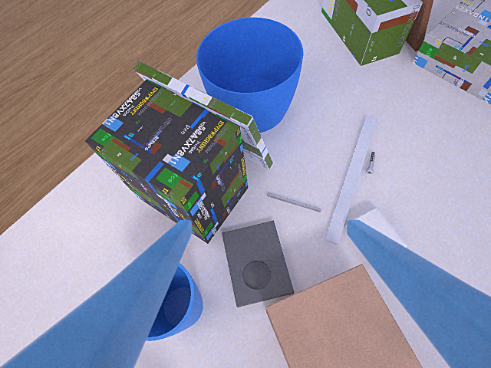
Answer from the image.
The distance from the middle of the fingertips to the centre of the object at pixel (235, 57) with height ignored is 0.227 meters.
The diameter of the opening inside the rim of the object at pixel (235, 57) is 0.110 meters.
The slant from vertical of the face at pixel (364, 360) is 90 deg.
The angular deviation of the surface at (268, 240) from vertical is 90 deg.
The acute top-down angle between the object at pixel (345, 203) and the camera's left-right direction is 67 deg.
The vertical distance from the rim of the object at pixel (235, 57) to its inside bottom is 0.079 meters.
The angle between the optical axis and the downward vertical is 26 deg.
